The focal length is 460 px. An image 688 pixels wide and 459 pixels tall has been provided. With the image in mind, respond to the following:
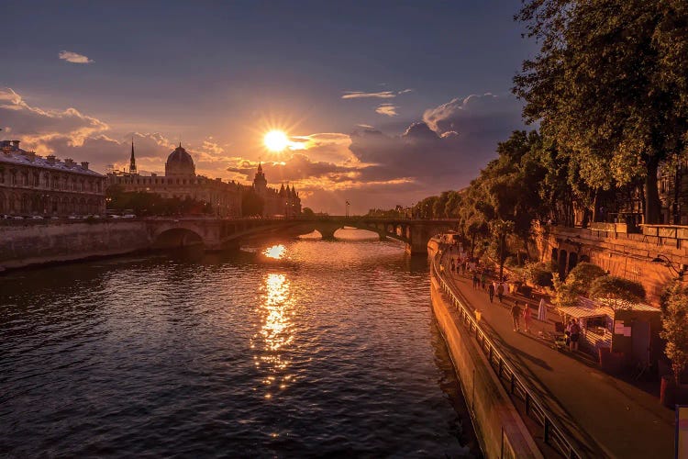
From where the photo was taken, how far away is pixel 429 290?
5619 centimetres

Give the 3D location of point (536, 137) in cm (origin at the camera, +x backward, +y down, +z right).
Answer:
(-6256, -1244, 2593)

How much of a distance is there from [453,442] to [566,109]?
66.2 feet

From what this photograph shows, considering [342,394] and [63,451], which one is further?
[342,394]

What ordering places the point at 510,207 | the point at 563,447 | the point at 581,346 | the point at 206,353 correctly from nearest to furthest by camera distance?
1. the point at 563,447
2. the point at 581,346
3. the point at 206,353
4. the point at 510,207

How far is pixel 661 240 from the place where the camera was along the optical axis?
24.9 metres

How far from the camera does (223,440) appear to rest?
19734mm

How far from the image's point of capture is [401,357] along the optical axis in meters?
30.1

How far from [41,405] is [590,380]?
25259 mm

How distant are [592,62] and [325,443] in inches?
936

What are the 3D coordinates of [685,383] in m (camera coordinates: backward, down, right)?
(-17.17, 5.69, 12.65)

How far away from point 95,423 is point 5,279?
5100 centimetres

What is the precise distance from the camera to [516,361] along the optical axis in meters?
20.6

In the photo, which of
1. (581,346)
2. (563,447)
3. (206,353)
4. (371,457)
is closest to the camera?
(563,447)

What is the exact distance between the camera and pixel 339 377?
87.1ft

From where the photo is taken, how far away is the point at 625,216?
177 feet

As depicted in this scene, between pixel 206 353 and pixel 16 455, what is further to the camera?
pixel 206 353

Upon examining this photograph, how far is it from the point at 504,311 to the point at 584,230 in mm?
11499

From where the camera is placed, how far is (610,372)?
19.2m

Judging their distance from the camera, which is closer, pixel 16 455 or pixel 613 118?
pixel 16 455

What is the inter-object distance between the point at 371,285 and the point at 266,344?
93.4 ft

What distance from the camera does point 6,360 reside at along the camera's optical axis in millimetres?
29344

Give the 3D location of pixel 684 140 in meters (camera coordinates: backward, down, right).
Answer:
(-24.98, -4.77, 18.36)
